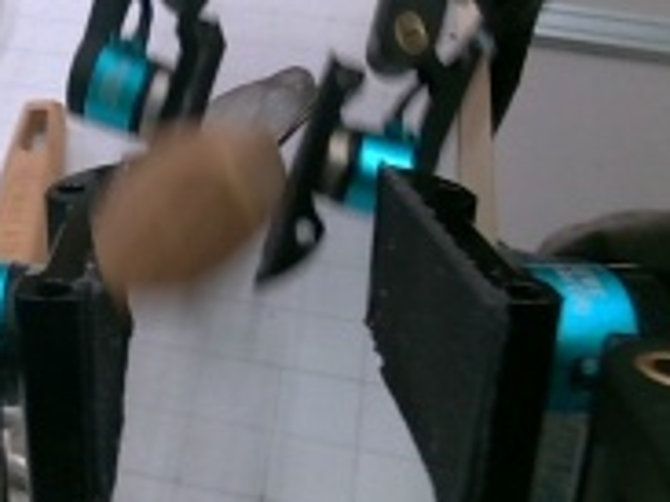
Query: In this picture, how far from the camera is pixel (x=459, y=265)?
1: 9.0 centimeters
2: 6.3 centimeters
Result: 1
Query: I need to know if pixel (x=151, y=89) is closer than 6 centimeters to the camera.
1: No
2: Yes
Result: 1
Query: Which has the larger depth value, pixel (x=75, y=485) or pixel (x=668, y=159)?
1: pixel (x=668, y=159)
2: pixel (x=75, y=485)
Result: 1
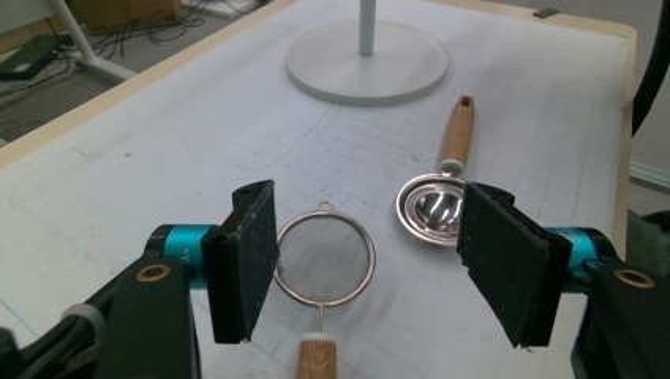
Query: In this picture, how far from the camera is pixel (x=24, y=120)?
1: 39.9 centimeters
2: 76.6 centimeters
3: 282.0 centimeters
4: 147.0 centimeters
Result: 4
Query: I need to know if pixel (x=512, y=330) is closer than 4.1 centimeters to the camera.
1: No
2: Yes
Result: 1
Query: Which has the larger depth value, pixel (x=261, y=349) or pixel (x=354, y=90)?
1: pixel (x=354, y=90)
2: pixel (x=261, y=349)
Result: 1
